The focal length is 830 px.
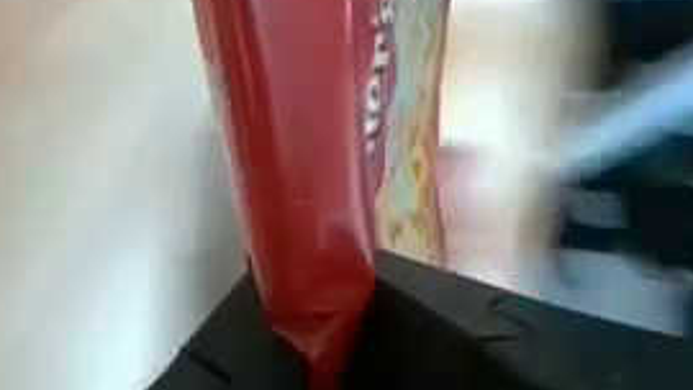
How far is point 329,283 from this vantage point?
0.273ft

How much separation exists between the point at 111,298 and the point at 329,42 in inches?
4.73

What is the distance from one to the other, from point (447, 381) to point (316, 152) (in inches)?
1.00

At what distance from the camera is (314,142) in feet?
0.269

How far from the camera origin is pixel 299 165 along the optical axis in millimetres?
81

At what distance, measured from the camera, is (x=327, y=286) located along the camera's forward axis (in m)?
0.083

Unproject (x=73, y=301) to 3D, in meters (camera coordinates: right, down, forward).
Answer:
(-0.059, 0.023, 0.173)

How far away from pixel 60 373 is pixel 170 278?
0.130 ft

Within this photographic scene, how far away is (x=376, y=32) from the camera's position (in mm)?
100

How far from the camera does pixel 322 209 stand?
8.3 cm

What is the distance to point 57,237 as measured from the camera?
168 millimetres

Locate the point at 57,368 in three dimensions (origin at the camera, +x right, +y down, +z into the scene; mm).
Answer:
(-61, 36, 171)

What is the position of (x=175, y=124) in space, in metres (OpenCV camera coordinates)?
(-0.043, -0.018, 0.202)

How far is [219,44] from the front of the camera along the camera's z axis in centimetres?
8.0

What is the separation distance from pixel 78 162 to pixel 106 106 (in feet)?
0.049

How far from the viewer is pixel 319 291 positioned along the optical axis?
0.083m
